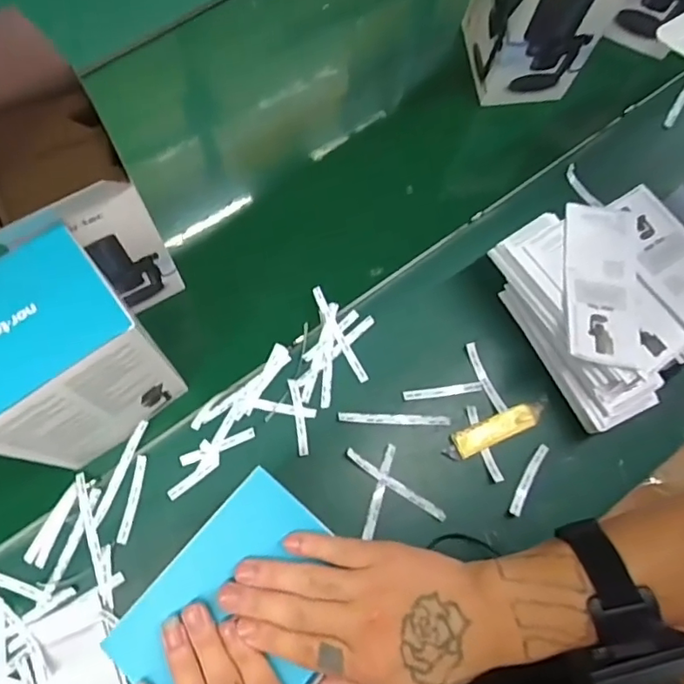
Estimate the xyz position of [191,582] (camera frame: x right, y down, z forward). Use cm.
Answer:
(-9.9, 15.6, 35.6)

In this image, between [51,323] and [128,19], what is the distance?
998 mm

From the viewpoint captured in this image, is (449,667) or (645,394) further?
(645,394)

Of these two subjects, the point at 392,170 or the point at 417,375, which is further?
the point at 392,170

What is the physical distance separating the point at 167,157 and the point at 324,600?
63.07 inches

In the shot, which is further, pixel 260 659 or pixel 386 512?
pixel 386 512

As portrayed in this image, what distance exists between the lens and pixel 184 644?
33.9cm

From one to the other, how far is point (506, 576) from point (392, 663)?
84mm

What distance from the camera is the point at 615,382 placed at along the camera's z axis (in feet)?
1.939

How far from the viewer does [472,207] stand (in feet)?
3.060

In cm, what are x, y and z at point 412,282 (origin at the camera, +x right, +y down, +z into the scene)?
(8.4, -7.4, 68.4)

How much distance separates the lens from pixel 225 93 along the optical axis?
5.289ft

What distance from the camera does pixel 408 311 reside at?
0.681 m

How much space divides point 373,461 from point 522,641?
294 millimetres

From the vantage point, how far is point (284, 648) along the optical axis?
13.45 inches

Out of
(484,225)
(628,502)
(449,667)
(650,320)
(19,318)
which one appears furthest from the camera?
(628,502)

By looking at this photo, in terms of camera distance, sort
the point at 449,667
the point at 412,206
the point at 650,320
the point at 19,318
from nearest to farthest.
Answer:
the point at 449,667, the point at 19,318, the point at 650,320, the point at 412,206

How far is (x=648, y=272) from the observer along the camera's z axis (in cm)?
61.5

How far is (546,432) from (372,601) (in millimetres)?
369

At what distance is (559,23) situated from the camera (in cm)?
65.1

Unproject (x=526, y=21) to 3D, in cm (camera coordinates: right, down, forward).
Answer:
(21.1, -37.1, 64.1)

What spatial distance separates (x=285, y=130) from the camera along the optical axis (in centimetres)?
178.5

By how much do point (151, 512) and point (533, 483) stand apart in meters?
0.415
